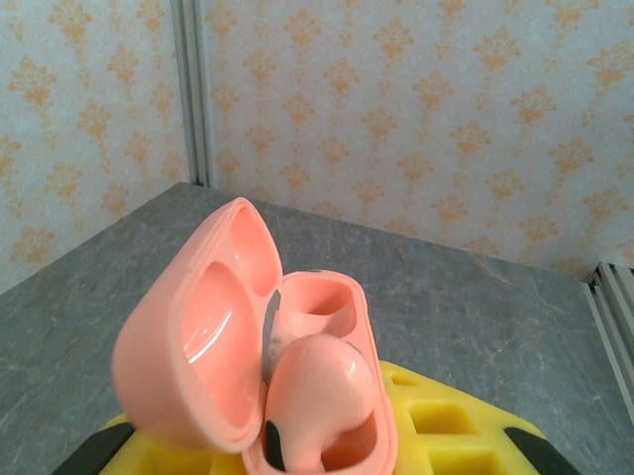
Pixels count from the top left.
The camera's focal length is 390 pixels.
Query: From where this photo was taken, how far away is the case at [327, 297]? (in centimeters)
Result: 9.1 centimeters
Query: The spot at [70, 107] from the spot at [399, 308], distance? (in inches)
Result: 19.6 inches
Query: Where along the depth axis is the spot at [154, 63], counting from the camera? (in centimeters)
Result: 61.6 centimeters
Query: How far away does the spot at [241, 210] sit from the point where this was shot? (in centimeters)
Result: 8.4 centimeters
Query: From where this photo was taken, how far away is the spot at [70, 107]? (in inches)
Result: 19.6 inches
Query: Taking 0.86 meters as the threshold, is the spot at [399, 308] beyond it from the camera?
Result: Nope
